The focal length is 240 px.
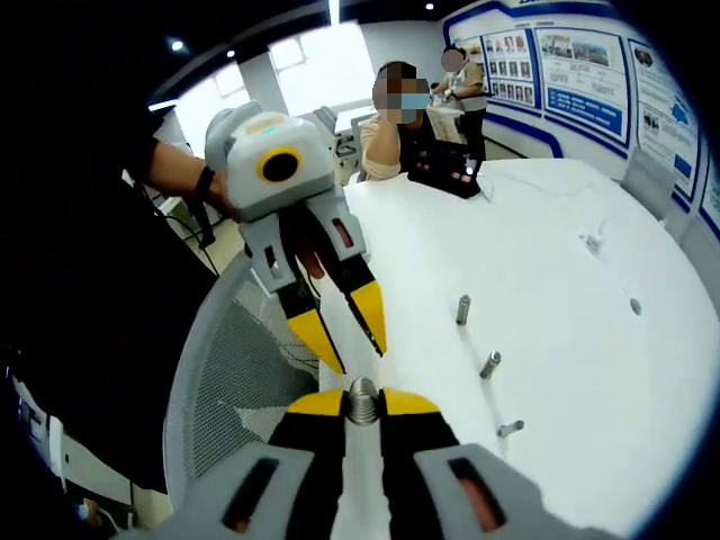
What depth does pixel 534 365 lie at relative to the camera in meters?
0.242

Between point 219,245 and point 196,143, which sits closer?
point 219,245

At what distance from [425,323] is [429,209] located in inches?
12.53

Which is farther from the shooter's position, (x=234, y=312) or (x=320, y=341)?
(x=234, y=312)

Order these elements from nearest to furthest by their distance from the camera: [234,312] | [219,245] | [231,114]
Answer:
1. [231,114]
2. [234,312]
3. [219,245]

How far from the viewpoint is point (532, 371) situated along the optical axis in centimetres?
23.8

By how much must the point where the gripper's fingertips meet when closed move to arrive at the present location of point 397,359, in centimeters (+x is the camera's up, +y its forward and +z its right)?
(-4.8, 18.2, 4.2)

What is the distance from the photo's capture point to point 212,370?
0.231 m

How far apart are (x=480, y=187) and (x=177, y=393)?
76.4cm

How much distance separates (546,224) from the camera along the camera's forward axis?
16.40 inches

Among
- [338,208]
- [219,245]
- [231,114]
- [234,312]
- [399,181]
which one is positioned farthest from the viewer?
[219,245]

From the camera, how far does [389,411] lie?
0.273 feet

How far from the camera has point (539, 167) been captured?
2.035ft

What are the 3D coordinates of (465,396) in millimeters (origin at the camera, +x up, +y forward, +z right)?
(-146, 248, 125)

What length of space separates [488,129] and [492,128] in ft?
0.304

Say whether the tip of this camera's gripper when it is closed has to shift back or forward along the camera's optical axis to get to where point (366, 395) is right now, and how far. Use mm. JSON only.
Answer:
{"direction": "back", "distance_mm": 21}

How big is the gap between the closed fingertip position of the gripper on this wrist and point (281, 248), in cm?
10.8

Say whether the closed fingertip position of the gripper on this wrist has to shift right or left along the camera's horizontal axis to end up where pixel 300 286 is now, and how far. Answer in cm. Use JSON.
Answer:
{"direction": "left", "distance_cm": 4.6}

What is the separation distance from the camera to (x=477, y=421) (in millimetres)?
221

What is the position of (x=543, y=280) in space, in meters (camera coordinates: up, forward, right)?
(-0.004, 0.326, 0.313)

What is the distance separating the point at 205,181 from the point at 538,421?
488 millimetres

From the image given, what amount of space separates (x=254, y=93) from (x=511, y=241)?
4713 millimetres

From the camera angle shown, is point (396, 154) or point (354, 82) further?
point (354, 82)

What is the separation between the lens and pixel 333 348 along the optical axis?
147 millimetres

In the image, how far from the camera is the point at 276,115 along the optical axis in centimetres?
11.9

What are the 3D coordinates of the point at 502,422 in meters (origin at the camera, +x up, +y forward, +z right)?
(-0.173, 0.209, 0.166)

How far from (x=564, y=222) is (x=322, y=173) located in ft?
1.891
